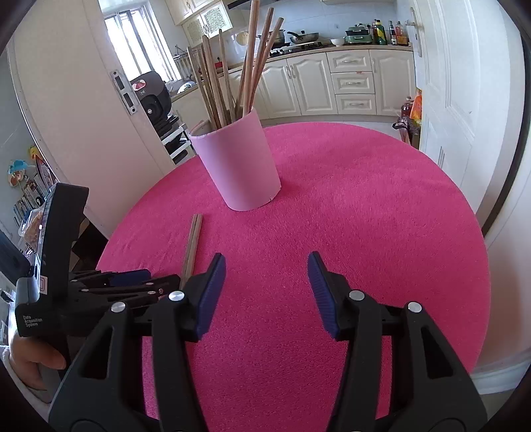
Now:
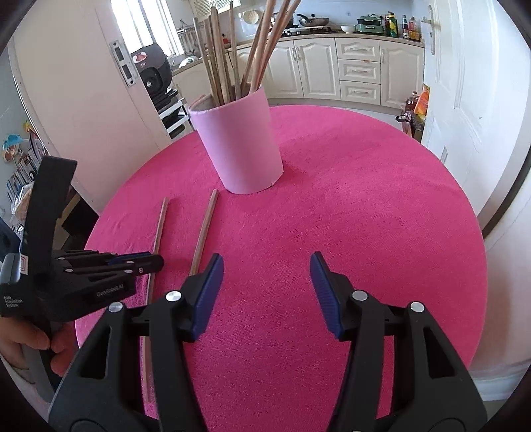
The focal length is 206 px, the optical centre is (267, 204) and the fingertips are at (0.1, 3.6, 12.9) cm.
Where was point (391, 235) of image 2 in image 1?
[389, 237]
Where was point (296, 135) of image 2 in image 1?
[293, 152]
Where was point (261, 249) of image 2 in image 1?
[263, 258]
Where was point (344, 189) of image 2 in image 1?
[339, 197]
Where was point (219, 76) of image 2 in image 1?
[214, 101]
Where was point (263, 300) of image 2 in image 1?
[267, 305]
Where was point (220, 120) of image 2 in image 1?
[218, 143]
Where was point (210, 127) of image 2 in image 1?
[209, 151]
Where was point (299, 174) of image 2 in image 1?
[296, 188]
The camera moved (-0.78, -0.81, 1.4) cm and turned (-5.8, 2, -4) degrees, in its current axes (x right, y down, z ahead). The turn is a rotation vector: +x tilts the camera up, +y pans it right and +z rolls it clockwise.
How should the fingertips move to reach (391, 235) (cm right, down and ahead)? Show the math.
Same point in image 1: (389, 237)
Lens distortion: too large to triangulate
Depth ≈ 15.9 cm
Right of the camera ≈ 11.1 cm
Down from the camera ≈ 2.8 cm
Offset = (right, down, depth) - fingertips = (11.1, 2.8, 15.9) - (0.1, 3.6, 12.9) = (11.0, -0.8, 3.0) cm
Between the fingers? no
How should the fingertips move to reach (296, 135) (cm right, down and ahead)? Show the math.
Same point in image 1: (293, 152)
Lens distortion: small
Corrected for the turn = (293, 152) rotated by (5.8, -2, 4) degrees = (291, 131)
Shift in x = 291 - 296 = -5 px, too small to triangulate
Depth ≈ 29.6 cm
Right of the camera ≈ 4.4 cm
Down from the camera ≈ -10.4 cm
Offset = (right, down, depth) - fingertips = (4.4, -10.4, 29.6) - (0.1, 3.6, 12.9) = (4.3, -14.0, 16.7) cm
Between the fingers? no
